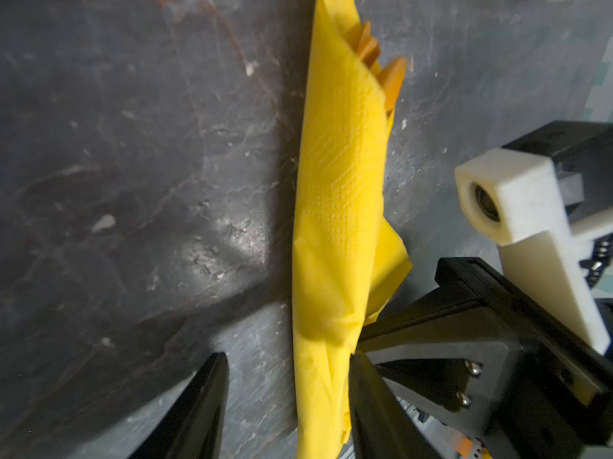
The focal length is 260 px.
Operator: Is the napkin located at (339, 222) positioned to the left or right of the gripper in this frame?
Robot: Right
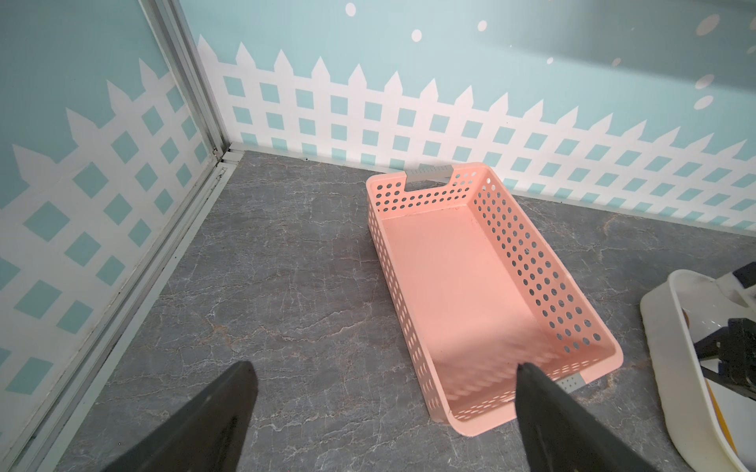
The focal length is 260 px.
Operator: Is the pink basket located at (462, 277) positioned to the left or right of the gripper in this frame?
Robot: Right
